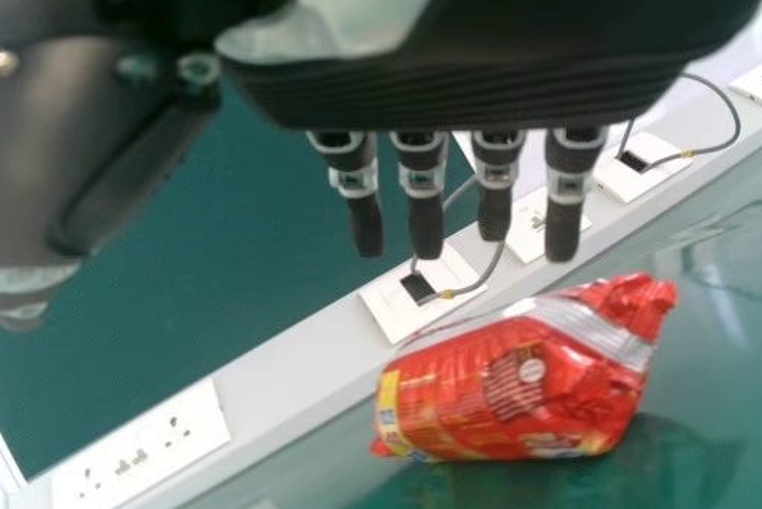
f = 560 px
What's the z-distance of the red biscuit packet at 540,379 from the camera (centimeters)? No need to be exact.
16
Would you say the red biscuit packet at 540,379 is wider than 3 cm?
Yes
